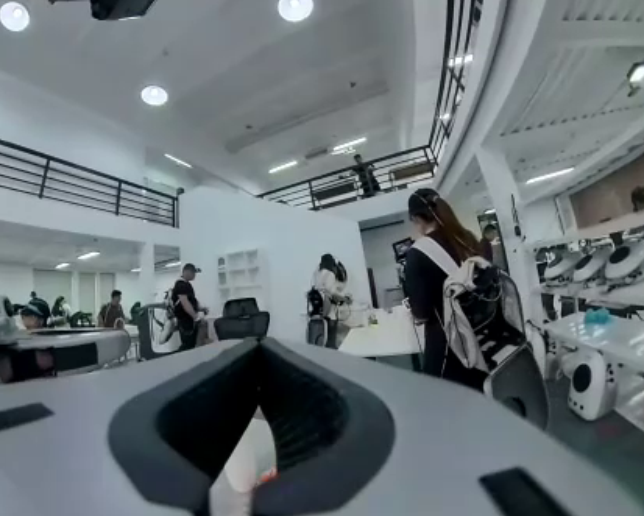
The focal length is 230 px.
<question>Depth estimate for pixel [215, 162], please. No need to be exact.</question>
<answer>Approx. 255 inches.</answer>
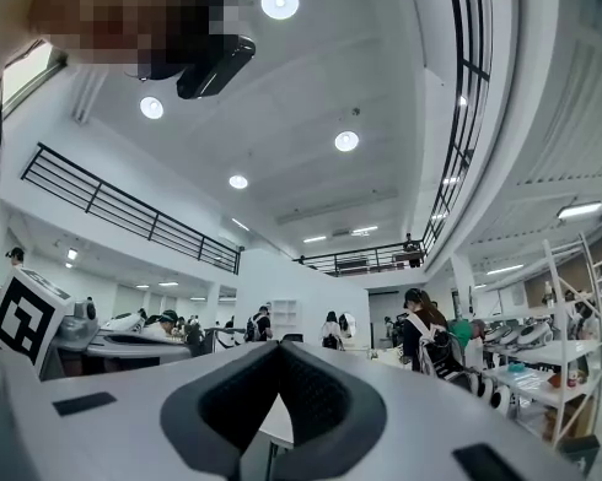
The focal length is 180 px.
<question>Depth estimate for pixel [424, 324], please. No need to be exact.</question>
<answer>Approx. 55 inches.</answer>
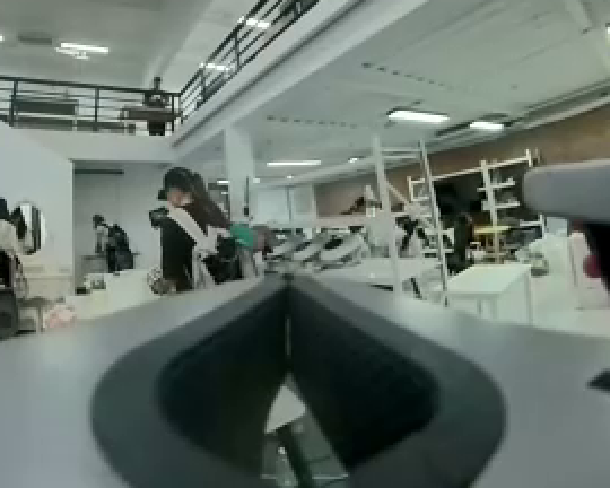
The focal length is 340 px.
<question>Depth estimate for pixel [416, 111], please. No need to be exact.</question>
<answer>Approx. 152 inches.</answer>
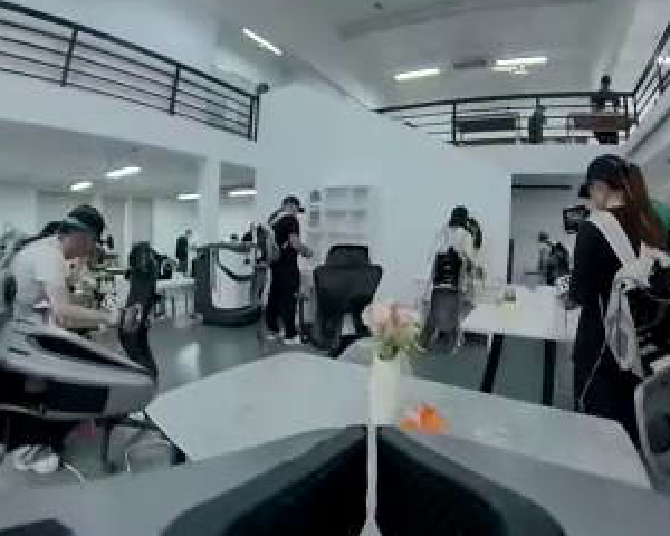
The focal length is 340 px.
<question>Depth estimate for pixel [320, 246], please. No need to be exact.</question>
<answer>Approx. 184 inches.</answer>
